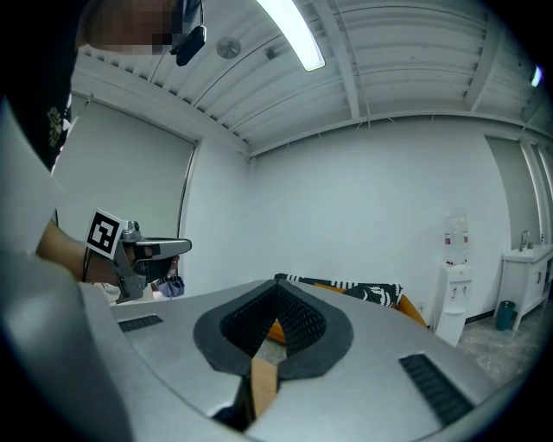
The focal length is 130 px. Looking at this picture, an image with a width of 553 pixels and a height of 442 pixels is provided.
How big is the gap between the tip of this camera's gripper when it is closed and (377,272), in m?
1.63

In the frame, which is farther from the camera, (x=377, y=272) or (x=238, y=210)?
(x=238, y=210)

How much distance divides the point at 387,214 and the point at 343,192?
584 millimetres

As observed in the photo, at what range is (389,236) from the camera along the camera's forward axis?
1.16 m

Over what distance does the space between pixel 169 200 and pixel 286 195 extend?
66.79 inches

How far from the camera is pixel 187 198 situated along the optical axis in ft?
5.08

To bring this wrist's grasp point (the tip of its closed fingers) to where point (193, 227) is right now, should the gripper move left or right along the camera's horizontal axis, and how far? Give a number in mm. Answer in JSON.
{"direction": "left", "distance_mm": 1091}

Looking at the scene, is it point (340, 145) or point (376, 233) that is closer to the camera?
point (376, 233)

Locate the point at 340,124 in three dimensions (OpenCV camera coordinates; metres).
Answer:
(0.881, -1.310, 1.491)

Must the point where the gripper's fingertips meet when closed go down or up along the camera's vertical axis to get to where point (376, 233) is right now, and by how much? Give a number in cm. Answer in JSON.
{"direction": "down", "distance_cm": 11.4}

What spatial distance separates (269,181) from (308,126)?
109.7 centimetres

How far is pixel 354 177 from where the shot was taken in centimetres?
145.9

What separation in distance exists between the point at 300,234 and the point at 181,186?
1861mm

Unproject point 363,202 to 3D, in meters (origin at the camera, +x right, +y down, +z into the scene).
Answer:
(1.019, -0.190, 1.373)

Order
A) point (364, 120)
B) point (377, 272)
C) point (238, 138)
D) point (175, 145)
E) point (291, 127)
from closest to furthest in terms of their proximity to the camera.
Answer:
point (377, 272) → point (364, 120) → point (175, 145) → point (291, 127) → point (238, 138)

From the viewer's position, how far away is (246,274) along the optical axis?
86.21 inches

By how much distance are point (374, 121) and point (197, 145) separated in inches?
105.59

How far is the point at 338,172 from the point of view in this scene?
5.201 ft

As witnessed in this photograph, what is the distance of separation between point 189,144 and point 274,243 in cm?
208.4

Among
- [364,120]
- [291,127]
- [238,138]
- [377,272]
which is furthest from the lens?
[238,138]

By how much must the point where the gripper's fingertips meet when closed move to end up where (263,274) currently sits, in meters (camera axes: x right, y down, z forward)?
(-0.198, 0.851, 1.885)

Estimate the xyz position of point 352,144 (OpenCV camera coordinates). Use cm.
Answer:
(104.4, -101.6, 150.7)

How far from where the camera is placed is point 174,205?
1558mm

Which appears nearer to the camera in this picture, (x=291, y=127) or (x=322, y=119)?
(x=322, y=119)

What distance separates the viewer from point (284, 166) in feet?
6.85

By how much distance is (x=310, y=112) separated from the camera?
1557 mm

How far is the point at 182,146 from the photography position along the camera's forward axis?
1.60 m
